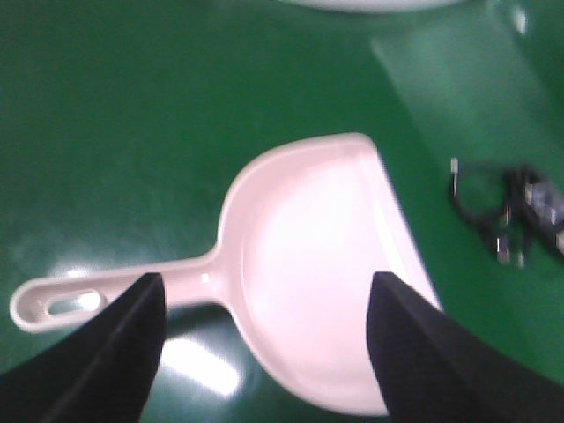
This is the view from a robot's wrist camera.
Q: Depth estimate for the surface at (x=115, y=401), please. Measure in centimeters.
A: 8 centimeters
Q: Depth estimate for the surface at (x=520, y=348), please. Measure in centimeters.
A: 35 centimeters
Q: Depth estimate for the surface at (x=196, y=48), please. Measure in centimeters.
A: 48 centimeters
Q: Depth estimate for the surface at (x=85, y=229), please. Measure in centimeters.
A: 38 centimeters
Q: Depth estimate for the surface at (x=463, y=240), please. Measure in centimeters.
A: 39 centimeters
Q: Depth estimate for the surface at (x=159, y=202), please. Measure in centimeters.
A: 40 centimeters
